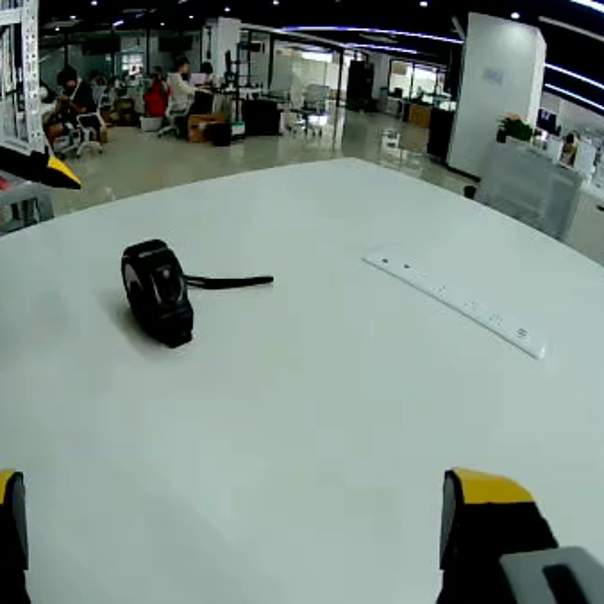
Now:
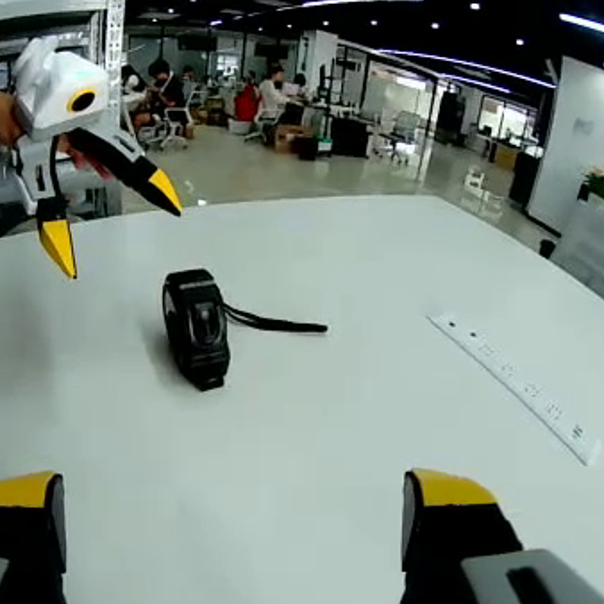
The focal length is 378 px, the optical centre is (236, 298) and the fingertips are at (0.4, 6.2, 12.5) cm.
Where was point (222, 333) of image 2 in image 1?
[183, 291]
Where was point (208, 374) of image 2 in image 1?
[178, 329]
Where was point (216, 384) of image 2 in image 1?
[186, 338]
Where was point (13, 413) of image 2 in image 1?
out of view
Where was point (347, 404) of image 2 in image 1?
[305, 339]
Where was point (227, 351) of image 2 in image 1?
[190, 307]
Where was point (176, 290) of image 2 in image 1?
[136, 260]
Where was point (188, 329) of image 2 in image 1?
[153, 292]
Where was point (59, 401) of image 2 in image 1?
[37, 382]
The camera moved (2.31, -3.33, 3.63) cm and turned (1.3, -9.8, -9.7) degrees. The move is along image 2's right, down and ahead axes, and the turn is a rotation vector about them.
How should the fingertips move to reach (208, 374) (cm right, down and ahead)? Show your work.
Same point in image 1: (178, 329)
Lens distortion: small
With the camera's turn undone = (178, 329) rotated by (-1.3, 9.8, 9.7) degrees = (238, 333)
Parallax in y = 333 - 374 = -41 px
Pixels from centre = 333 - 298 = 35 px
Depth = (focal length · move down - pixels from centre · move ahead) / parallax = (378 · (-3.33) - 35 · 3.63) / (-41) = (-1258.74 - 127.05) / (-41) = -1385.79 / (-41) = 33.8 cm
Right of the camera = (x - centre x) · depth / focal length = (208 - 236) · 33.8 / 378 = -2.5 cm
Down from the camera = (y - centre y) · depth / focal length = (374 - 298) · 33.8 / 378 = 6.8 cm
From the fingertips = (right, down, depth) - fingertips = (-2.5, 6.8, 33.8) - (0.4, 6.2, 12.5) = (-2.9, 0.6, 21.3) cm
Between the fingers? no
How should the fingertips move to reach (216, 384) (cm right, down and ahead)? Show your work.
Same point in image 1: (186, 338)
Lens distortion: small
With the camera's turn undone = (186, 338) rotated by (-1.3, 9.8, 9.7) degrees = (244, 343)
Parallax in y = 343 - 384 = -41 px
Pixels from centre = 343 - 298 = 45 px
Depth = (focal length · move down - pixels from centre · move ahead) / parallax = (378 · (-3.33) - 45 · 3.63) / (-41) = (-1258.74 - 163.35) / (-41) = -1422.09 / (-41) = 34.7 cm
Right of the camera = (x - centre x) · depth / focal length = (216 - 236) · 34.7 / 378 = -1.8 cm
Down from the camera = (y - centre y) · depth / focal length = (384 - 298) · 34.7 / 378 = 7.9 cm
From the fingertips = (right, down, depth) - fingertips = (-1.8, 7.9, 34.7) - (0.4, 6.2, 12.5) = (-2.2, 1.7, 22.2) cm
Between the fingers? no
